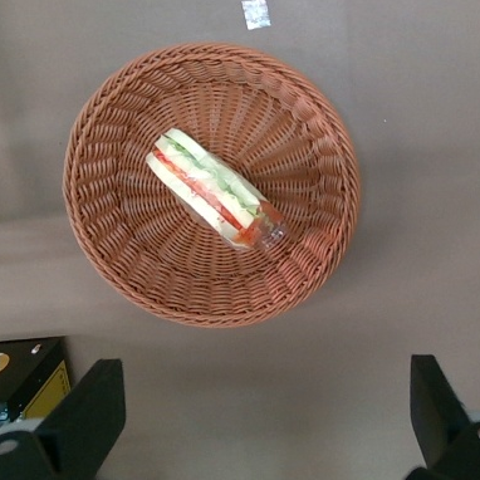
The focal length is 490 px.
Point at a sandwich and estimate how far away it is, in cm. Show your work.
Position in the image: (215, 192)
Opposite edges: (197, 213), (234, 172)
Size in pixels = √((234 − 197)² + (213 − 172)²) = 55 px
Actual size ≈ 5.0 cm
Distance from the camera = focal length × actual size ÷ size in pixels = 490 × 5.0 ÷ 55 = 44.5 cm
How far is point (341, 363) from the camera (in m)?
0.593
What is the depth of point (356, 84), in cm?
52.0
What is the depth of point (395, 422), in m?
0.614
